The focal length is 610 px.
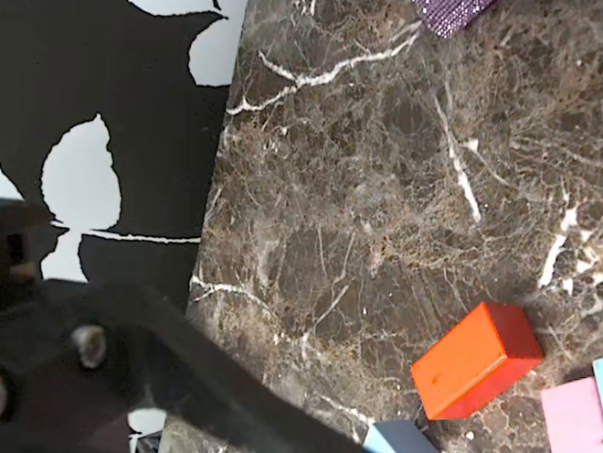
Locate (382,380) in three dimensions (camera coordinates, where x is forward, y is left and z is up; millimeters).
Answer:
(377, -53, -90)

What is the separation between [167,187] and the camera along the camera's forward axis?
667mm

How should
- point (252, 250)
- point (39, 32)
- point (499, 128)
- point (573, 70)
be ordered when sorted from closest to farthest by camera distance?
1. point (573, 70)
2. point (499, 128)
3. point (252, 250)
4. point (39, 32)

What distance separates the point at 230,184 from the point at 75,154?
151mm

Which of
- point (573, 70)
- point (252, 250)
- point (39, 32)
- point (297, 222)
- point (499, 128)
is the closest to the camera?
point (573, 70)

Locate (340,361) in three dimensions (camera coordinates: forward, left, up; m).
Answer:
(0.417, -0.029, -0.087)

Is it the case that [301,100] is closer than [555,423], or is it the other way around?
[555,423]

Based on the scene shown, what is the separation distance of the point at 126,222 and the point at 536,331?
0.47 metres

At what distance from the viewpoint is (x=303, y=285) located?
0.47 metres

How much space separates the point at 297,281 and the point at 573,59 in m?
0.26

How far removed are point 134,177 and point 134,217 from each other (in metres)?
0.04

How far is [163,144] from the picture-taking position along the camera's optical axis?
65.8cm

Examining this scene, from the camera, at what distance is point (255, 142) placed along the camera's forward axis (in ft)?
1.86

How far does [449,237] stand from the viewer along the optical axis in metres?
0.34

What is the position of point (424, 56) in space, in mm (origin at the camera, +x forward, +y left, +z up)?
(386, -80, 99)

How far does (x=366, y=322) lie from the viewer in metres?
0.40

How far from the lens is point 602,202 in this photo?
0.865ft

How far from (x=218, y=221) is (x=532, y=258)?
0.37 meters

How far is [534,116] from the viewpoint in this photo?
0.30 meters

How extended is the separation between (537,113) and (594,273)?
8.4cm

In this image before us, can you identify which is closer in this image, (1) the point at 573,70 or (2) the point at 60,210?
(1) the point at 573,70

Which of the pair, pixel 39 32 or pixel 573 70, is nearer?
pixel 573 70

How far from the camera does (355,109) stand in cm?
44.1
